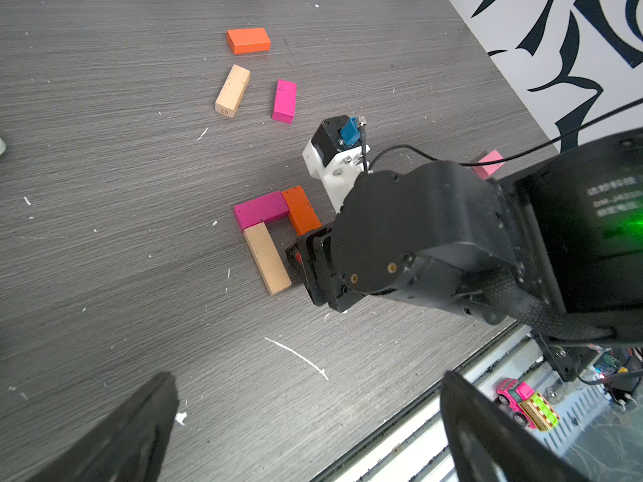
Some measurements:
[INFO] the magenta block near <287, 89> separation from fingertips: 39 centimetres
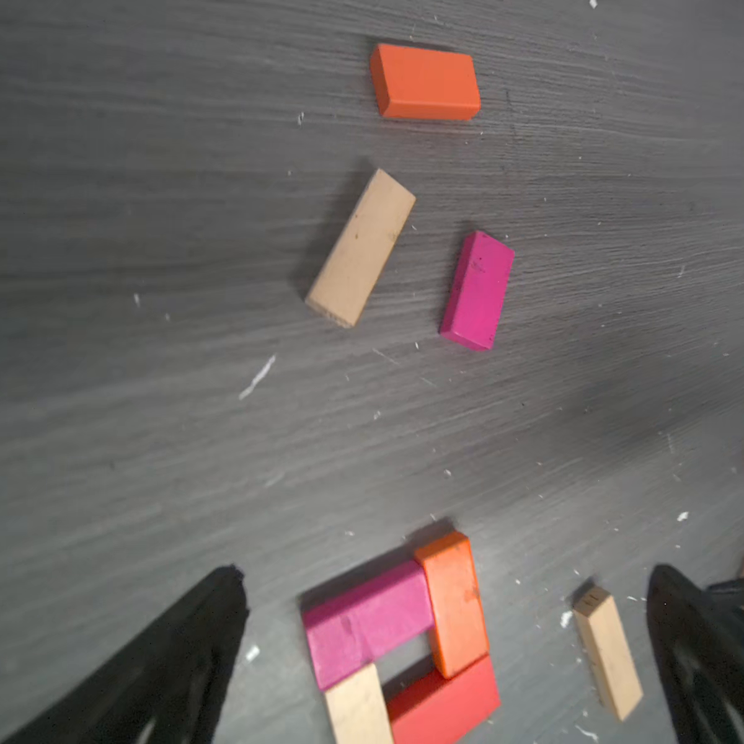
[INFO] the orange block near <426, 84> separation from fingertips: 23 centimetres
